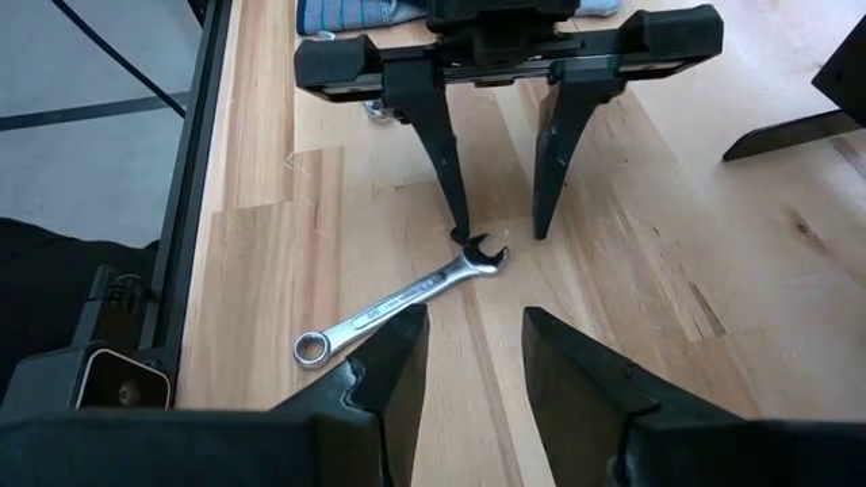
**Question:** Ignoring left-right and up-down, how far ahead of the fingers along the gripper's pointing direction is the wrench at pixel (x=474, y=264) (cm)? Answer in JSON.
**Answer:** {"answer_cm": 10.1}

